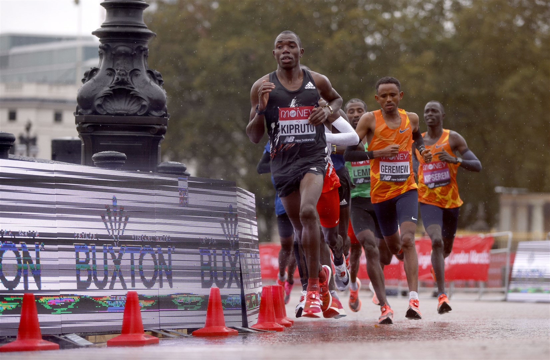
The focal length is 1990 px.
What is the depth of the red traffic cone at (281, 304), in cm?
1828.1
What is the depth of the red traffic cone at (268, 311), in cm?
1681.2
